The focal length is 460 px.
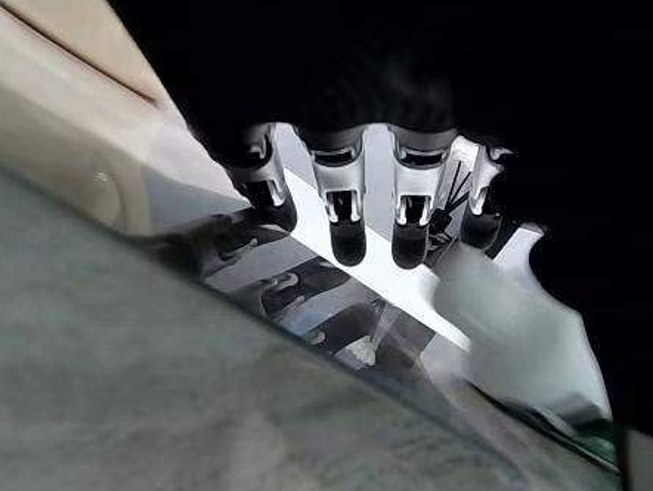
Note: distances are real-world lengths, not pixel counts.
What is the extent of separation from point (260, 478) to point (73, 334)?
42mm

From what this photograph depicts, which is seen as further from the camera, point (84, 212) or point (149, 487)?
point (84, 212)

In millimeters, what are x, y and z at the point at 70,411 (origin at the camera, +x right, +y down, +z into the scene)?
(-40, 26, 75)

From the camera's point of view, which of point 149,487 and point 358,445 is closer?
point 149,487

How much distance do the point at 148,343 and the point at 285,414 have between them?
0.101ft

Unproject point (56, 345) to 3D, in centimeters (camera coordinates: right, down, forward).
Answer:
(-4.5, 1.7, 8.2)

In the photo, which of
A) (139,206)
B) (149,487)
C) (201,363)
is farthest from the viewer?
(139,206)

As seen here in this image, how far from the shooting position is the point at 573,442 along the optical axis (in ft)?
0.626

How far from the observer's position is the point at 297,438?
0.094 m

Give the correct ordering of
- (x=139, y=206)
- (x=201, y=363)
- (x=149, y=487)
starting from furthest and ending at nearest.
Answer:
(x=139, y=206) > (x=201, y=363) > (x=149, y=487)

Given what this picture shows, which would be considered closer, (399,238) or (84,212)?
(84,212)

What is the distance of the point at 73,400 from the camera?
0.076 metres

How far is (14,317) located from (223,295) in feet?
0.143

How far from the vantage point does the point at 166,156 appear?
15.8cm

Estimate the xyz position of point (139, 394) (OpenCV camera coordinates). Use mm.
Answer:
(-33, 26, 82)

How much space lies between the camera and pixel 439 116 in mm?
74

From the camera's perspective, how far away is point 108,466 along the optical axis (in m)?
0.071

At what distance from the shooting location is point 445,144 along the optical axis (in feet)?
0.431

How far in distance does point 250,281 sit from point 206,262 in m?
0.013

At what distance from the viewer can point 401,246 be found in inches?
7.11

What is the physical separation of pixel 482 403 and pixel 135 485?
0.106 m

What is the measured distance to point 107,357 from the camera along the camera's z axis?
0.085 meters
